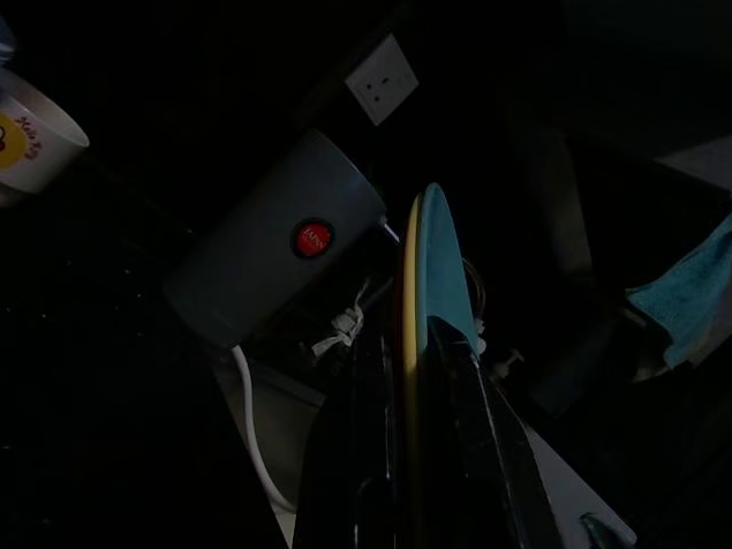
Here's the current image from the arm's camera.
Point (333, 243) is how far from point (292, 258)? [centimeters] approx. 4.7 cm
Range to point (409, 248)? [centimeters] approx. 11.3 cm
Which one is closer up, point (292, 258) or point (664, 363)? point (292, 258)
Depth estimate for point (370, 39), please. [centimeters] approx. 55.0 cm
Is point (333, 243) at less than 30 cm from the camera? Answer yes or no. no
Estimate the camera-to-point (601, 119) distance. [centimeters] approx. 58.7 cm
